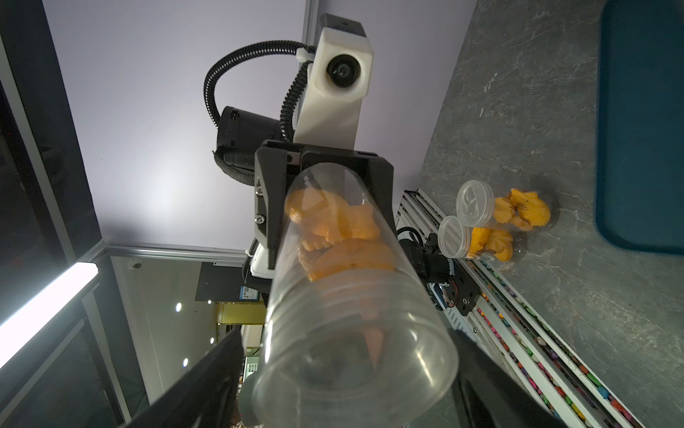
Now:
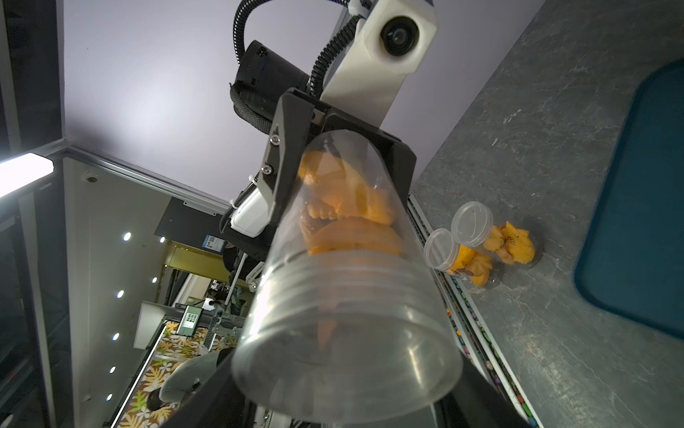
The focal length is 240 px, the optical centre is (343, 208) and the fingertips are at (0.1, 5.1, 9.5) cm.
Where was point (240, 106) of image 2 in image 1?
[225, 168]
